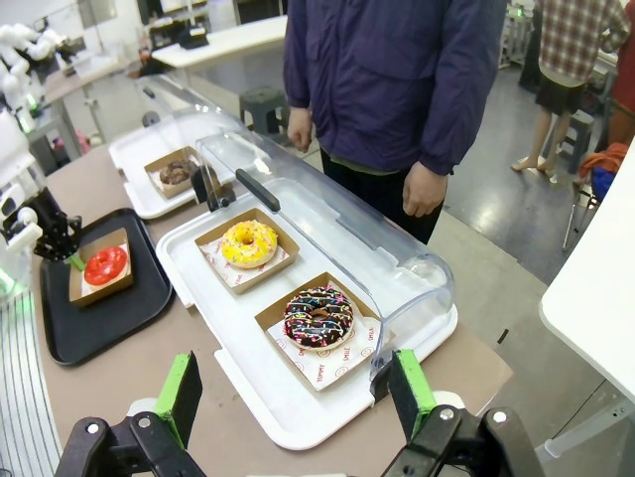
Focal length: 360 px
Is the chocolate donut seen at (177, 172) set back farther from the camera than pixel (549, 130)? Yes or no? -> No.
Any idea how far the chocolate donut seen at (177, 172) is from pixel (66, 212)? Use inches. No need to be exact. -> Roughly 13in.
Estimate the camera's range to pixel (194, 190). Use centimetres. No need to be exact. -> Roughly 71cm.
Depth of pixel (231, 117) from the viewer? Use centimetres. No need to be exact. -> Roughly 67cm.
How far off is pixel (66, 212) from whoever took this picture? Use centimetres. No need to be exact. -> Roughly 77cm.
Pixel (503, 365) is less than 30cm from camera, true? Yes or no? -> No.
